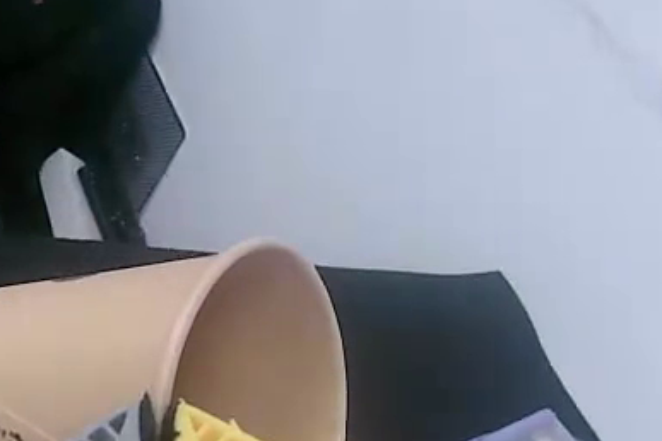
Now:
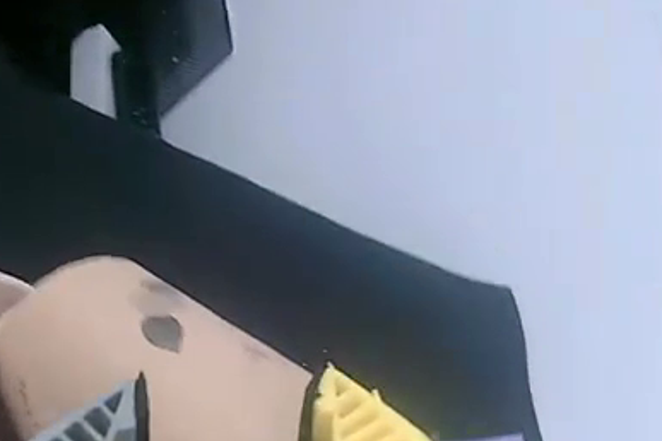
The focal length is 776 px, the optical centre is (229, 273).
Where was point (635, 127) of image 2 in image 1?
[560, 85]
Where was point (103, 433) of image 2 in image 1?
on the gripper
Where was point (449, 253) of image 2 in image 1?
[431, 253]
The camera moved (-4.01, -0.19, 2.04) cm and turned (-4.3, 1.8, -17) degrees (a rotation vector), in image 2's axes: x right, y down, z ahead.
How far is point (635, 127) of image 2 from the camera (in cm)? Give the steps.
Match in image 1: (560, 85)
Lens distortion: small
Corrected for the turn = (560, 85) rotated by (4.3, -1.8, 17) degrees = (586, 129)
Parallax in x = 586 - 635 = -49 px
Pixels from centre = 586 - 229 = 357 px
Depth = (focal length * move right - pixels from centre * move ahead) / parallax = (776 * (-4.01) - 357 * 2.04) / (-49) = (-3111.76 - 728.28) / (-49) = -3840.04 / (-49) = 78.4 cm
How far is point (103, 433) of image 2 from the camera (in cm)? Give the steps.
Match in image 1: it moves with the camera, so can't triangulate
Depth ~ 11.6 cm
